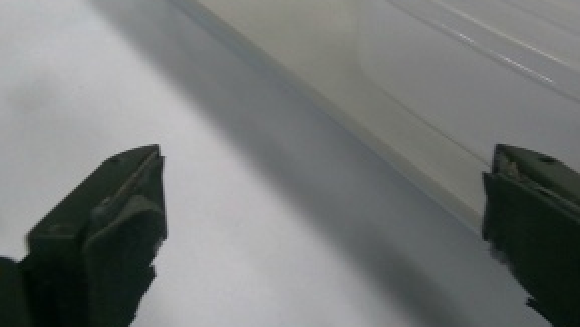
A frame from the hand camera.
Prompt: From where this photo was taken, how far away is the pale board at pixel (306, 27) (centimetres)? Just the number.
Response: 22.4

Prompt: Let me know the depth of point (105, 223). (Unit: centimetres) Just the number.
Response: 7.1

